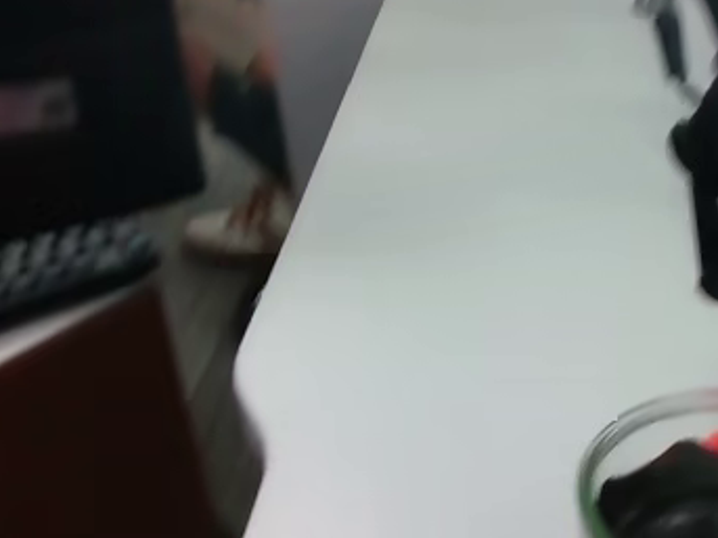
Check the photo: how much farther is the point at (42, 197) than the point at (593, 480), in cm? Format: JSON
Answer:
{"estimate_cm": 42.5}
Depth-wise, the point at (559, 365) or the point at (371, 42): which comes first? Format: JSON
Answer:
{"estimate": "point at (559, 365)"}
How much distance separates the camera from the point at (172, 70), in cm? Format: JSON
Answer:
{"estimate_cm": 71.7}
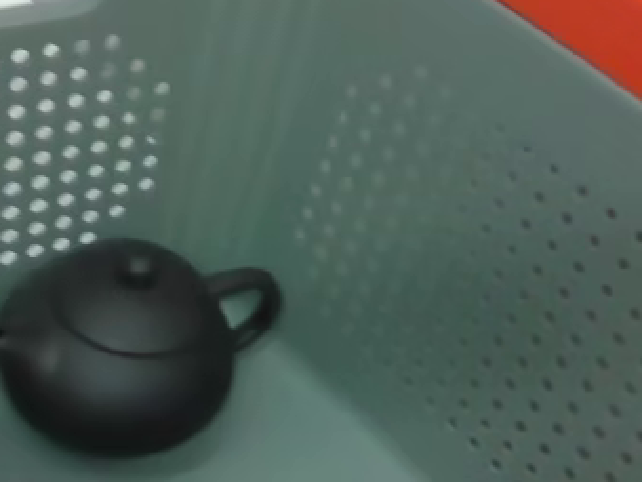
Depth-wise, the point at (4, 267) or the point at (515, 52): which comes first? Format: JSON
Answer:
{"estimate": "point at (515, 52)"}
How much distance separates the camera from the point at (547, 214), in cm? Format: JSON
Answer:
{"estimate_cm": 33.1}
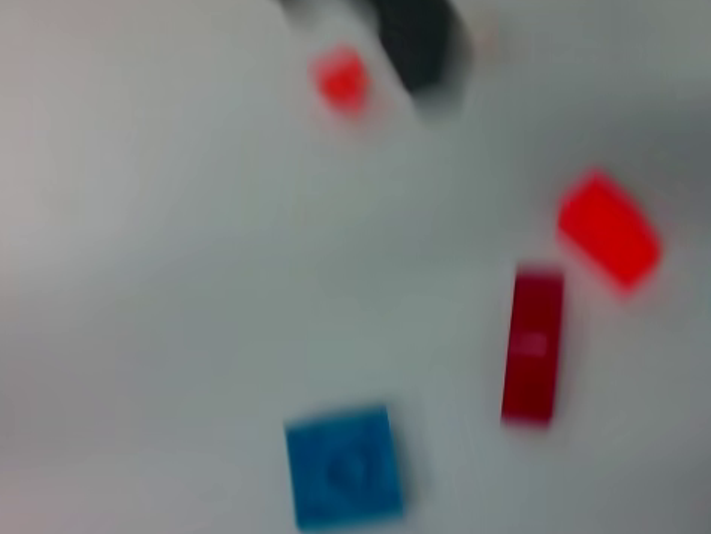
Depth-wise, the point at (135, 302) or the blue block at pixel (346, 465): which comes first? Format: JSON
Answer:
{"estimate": "blue block at pixel (346, 465)"}
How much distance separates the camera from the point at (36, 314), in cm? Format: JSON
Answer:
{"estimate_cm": 29.7}
